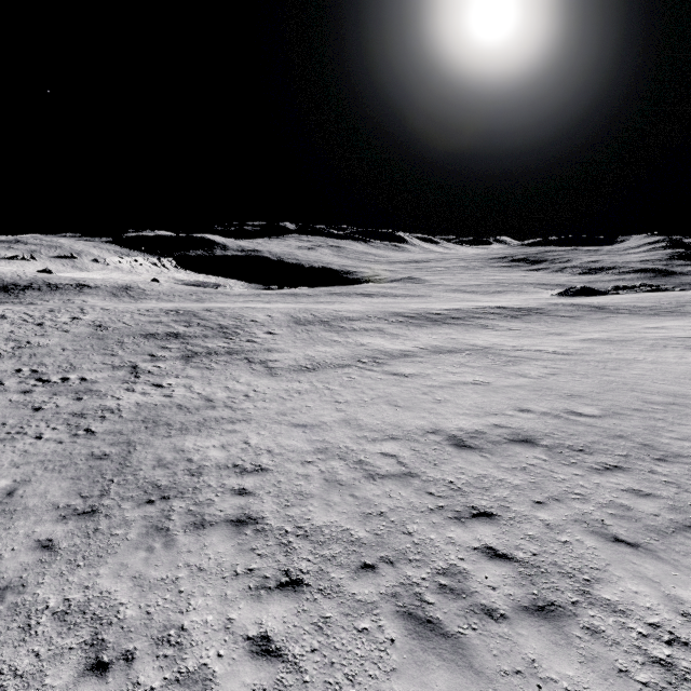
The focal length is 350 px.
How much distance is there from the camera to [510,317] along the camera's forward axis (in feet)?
124

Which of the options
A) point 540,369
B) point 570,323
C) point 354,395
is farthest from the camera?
point 570,323

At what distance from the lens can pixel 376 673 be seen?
4520 mm

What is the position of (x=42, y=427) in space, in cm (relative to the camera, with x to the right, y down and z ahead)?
(-1221, 329, 1393)

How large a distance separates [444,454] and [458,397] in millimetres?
5058

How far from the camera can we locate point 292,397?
16.0 meters

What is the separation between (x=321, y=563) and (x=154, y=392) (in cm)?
1445

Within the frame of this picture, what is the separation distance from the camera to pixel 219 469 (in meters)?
10.0

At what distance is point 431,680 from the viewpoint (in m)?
4.39

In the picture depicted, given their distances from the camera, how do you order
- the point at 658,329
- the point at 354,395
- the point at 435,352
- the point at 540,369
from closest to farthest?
1. the point at 354,395
2. the point at 540,369
3. the point at 435,352
4. the point at 658,329

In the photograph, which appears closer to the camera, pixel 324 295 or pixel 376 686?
pixel 376 686

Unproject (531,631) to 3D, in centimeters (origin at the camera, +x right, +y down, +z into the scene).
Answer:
(265, 406, 491)

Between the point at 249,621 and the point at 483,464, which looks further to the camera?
the point at 483,464

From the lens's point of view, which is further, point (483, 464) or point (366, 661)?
point (483, 464)

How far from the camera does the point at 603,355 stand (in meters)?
20.5

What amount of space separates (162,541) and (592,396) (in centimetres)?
1515

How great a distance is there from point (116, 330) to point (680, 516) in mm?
35570

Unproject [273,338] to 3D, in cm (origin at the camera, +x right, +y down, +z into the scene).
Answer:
(-606, -59, 2917)

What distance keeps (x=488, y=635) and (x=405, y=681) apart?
137 centimetres

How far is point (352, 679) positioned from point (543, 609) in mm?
3008

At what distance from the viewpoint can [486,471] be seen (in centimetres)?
894

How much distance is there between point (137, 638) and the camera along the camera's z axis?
205 inches

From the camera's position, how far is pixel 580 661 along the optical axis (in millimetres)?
4492
